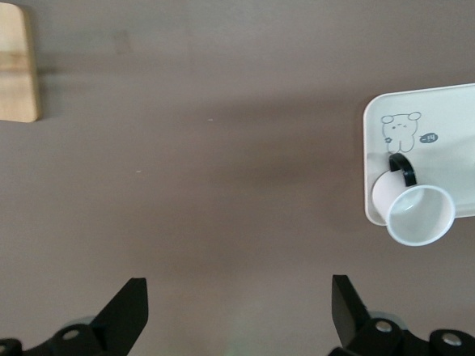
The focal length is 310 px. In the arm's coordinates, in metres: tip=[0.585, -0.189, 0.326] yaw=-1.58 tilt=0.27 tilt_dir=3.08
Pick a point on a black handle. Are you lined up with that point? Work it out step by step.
Black handle: pixel (398, 161)
Going straight down, the gripper lands at: (257, 128)
Error right in the picture ≈ 0.200 m
Error up in the picture ≈ -0.039 m
Picture right, in the arm's axes = (cos(yaw), sin(yaw)) = (cos(-1.58), sin(-1.58)) = (-0.009, -1.000)
Picture up, in the arm's axes = (-sin(yaw), cos(yaw)) = (1.000, -0.009)
Move = error right × picture right + error up × picture up = 0.200 × (-0.009, -1.000) + (-0.039) × (1.000, -0.009) = (-0.041, -0.200) m
Goal = tip + move = (0.585, -0.189) + (-0.041, -0.200) = (0.544, -0.389) m
Distance to move = √((-0.041)² + (-0.200)²) = 0.204 m
Lined up (within 0.02 m)? 0.204 ≥ 0.02, so no
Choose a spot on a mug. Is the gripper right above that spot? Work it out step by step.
Mug: pixel (417, 212)
Going straight down, the gripper lands at: (257, 128)
Error right in the picture ≈ 0.257 m
Error up in the picture ≈ -0.139 m
Picture right, in the arm's axes = (cos(yaw), sin(yaw)) = (cos(-1.58), sin(-1.58)) = (-0.009, -1.000)
Picture up, in the arm's axes = (-sin(yaw), cos(yaw)) = (1.000, -0.009)
Move = error right × picture right + error up × picture up = 0.257 × (-0.009, -1.000) + (-0.139) × (1.000, -0.009) = (-0.141, -0.256) m
Goal = tip + move = (0.585, -0.189) + (-0.141, -0.256) = (0.444, -0.445) m
Distance to move = √((-0.141)² + (-0.256)²) = 0.292 m
Lined up (within 0.02 m)? 0.292 ≥ 0.02, so no
